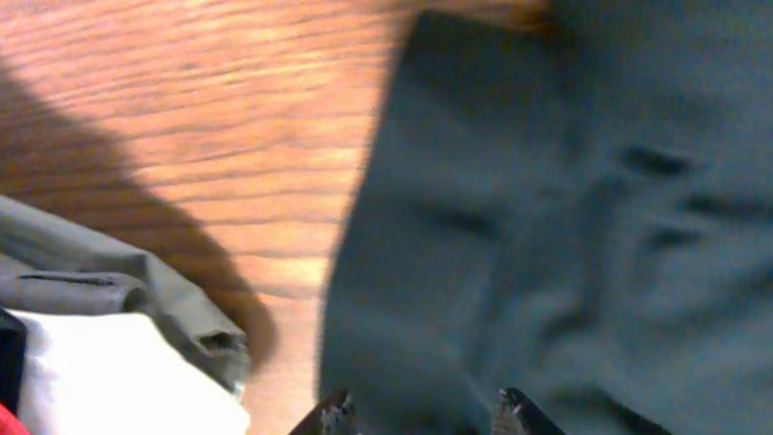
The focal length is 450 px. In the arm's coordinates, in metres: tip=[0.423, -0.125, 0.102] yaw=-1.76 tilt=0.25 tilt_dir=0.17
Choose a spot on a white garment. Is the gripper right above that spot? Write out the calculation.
White garment: pixel (135, 425)
Spot straight below the gripper: (444, 272)
Gap right in the image ≈ -0.109 m
Gap up in the image ≈ -0.046 m
Image right, in the arm's axes = (cos(yaw), sin(yaw)) = (cos(-1.76), sin(-1.76)) = (-0.188, -0.982)
Image up, in the arm's axes = (-sin(yaw), cos(yaw)) = (0.982, -0.188)
Move = gap right · image right + gap up · image up = -0.109 · (-0.188, -0.982) + (-0.046) · (0.982, -0.188) = (-0.025, 0.116) m
Goal = tip + move = (0.423, -0.125) + (-0.025, 0.116) = (0.398, -0.009) m
Length of the move = √((-0.025)² + 0.116²) = 0.119 m
Lined up (within 0.02 m)? 0.119 ≥ 0.02, so no
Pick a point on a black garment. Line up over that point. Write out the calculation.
Black garment: pixel (603, 255)
Spot straight below the gripper: (444, 272)
Gap right in the image ≈ 0.067 m
Gap up in the image ≈ 0.011 m
Image right, in the arm's axes = (cos(yaw), sin(yaw)) = (cos(-1.76), sin(-1.76)) = (-0.188, -0.982)
Image up, in the arm's axes = (-sin(yaw), cos(yaw)) = (0.982, -0.188)
Move = gap right · image right + gap up · image up = 0.067 · (-0.188, -0.982) + 0.011 · (0.982, -0.188) = (-0.002, -0.068) m
Goal = tip + move = (0.423, -0.125) + (-0.002, -0.068) = (0.421, -0.193) m
Length of the move = √((-0.002)² + (-0.068)²) = 0.068 m
Lined up to begin with (within 0.02 m)? 0.068 ≥ 0.02, so no
